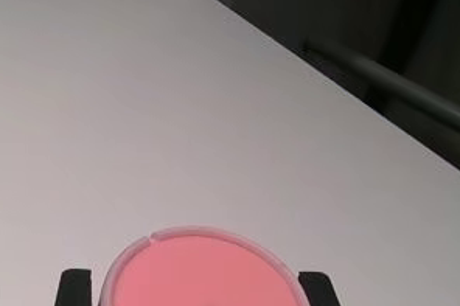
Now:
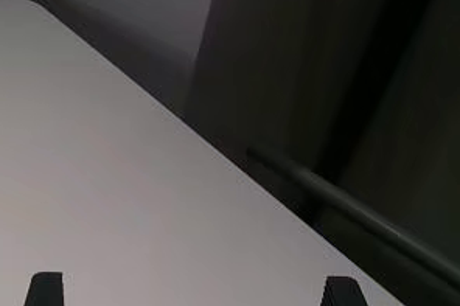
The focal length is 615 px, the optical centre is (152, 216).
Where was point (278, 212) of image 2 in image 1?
[328, 87]
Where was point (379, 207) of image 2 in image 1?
[447, 94]
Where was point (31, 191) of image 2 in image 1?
[83, 80]
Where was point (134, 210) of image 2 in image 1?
[182, 92]
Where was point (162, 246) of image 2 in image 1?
[210, 122]
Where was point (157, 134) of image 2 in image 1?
[204, 21]
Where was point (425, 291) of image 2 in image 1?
out of view
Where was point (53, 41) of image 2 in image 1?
out of view
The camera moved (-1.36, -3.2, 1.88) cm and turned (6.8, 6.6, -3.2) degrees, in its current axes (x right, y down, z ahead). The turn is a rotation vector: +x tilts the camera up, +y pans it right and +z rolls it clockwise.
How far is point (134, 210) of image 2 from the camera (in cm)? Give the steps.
Match in image 1: (182, 92)
Lens distortion: small
With the camera's turn undone = (182, 92) rotated by (-6.8, -6.6, 3.2) degrees = (116, 166)
Shift in y = 166 - 210 = -44 px
Pixels from centre = 166 - 216 = -50 px
Depth = (focal length * move down - pixels from centre * move ahead) / shift = (615 * (-3.2) - (-50) * 1.88) / (-44) = (-1968 - (-94)) / (-44) = -1874 / (-44) = 42.6 cm
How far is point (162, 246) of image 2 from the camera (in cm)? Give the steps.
Match in image 1: (210, 122)
Lens distortion: small
With the camera's turn undone = (210, 122) rotated by (-6.8, -6.6, 3.2) degrees = (142, 197)
Shift in y = 197 - 246 = -49 px
Pixels from centre = 197 - 216 = -19 px
Depth = (focal length * move down - pixels from centre * move ahead) / shift = (615 * (-3.2) - (-19) * 1.88) / (-49) = (-1968 - (-35.72)) / (-49) = -1932.28 / (-49) = 39.4 cm
